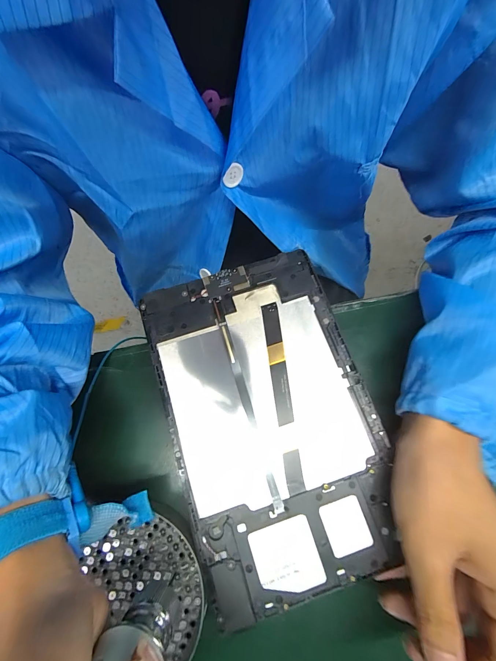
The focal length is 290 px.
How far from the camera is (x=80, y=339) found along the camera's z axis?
225mm

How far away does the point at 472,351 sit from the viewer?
0.618 ft

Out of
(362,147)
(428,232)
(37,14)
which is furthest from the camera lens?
(428,232)

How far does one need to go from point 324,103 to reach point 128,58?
12.6cm

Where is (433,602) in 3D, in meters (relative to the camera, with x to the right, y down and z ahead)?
(0.101, 0.148, 0.157)

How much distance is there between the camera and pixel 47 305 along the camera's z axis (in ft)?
0.775

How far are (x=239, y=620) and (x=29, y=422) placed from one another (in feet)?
0.580

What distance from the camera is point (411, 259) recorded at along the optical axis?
1.103 metres

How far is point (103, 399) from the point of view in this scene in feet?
0.817

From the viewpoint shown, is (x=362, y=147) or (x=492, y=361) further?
(x=362, y=147)

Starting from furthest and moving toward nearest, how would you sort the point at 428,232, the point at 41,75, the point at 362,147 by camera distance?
the point at 428,232 → the point at 362,147 → the point at 41,75

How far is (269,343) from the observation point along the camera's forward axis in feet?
0.774

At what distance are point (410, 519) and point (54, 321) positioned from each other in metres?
0.294

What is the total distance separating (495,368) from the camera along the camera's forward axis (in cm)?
17.9

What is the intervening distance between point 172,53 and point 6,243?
0.563 feet

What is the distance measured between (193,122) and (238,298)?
5.00 inches

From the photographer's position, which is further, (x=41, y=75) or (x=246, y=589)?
(x=246, y=589)

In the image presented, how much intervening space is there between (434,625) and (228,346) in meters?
0.202

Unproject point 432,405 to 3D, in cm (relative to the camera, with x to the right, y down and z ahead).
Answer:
(11.9, 4.9, 18.6)

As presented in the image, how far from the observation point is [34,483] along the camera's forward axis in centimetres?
14.9

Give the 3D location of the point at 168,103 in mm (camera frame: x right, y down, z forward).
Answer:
(-50, -142, 181)

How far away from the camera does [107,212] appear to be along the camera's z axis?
253 millimetres
